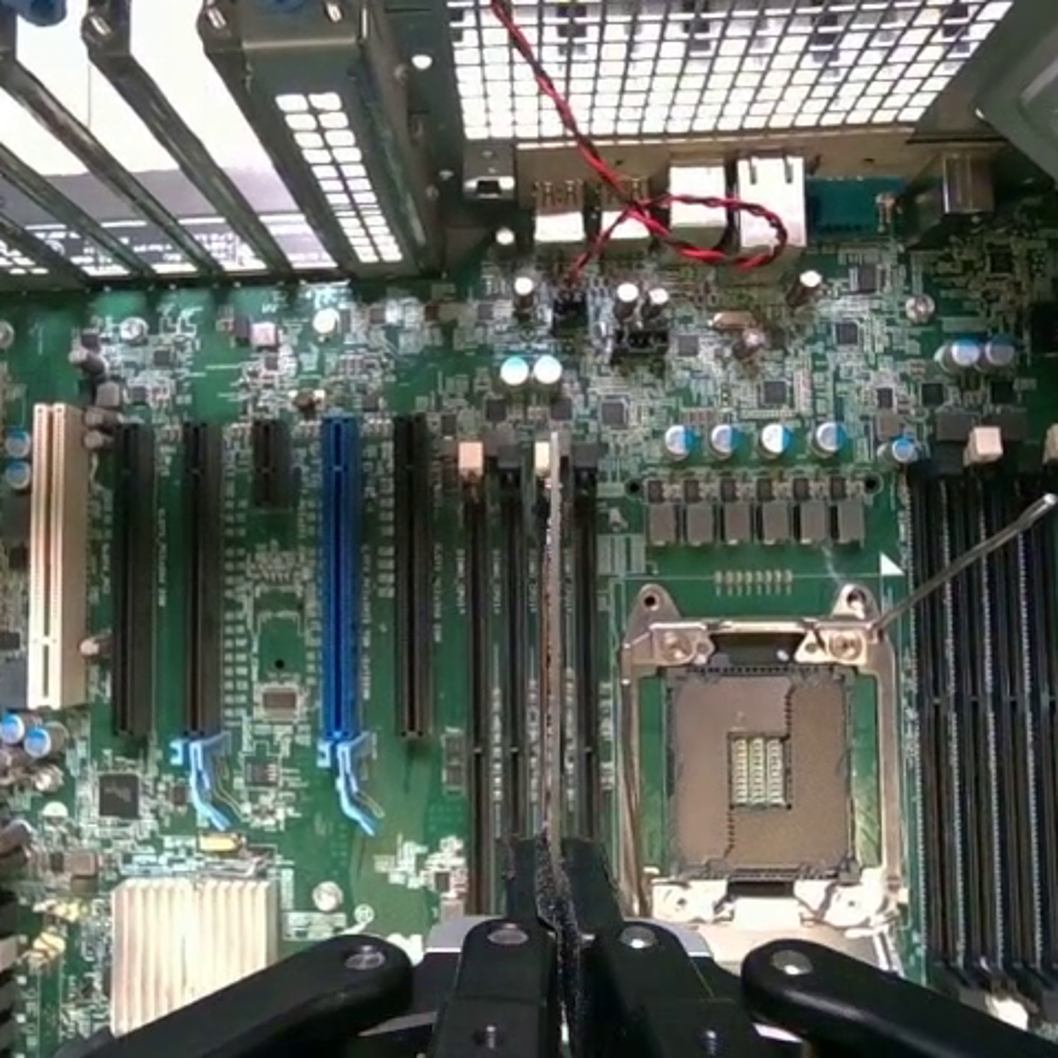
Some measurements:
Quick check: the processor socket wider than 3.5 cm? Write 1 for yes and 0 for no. 1
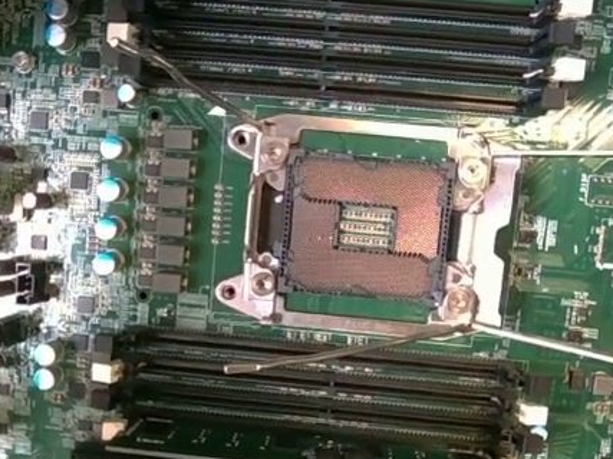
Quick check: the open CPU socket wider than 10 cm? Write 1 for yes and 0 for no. 0
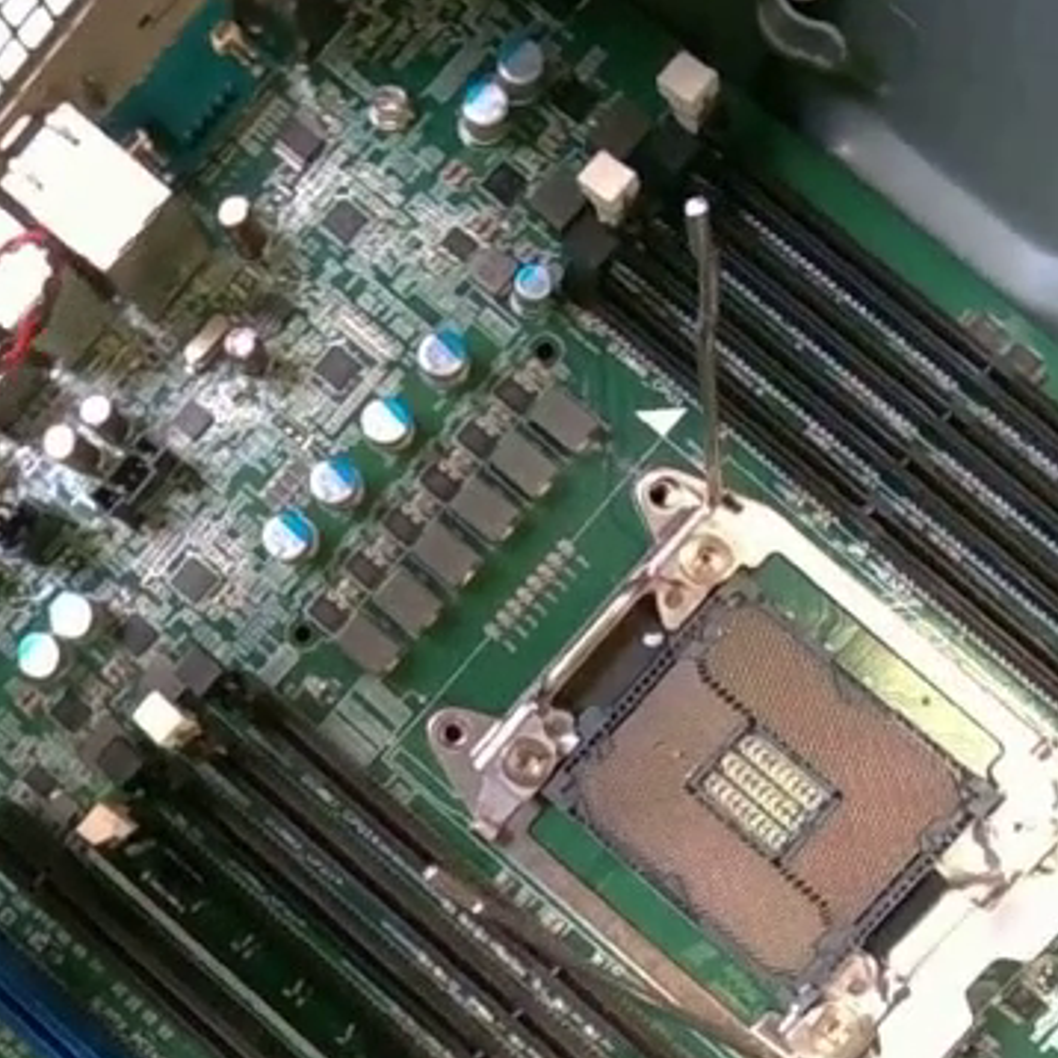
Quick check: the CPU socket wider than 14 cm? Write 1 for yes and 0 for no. 0
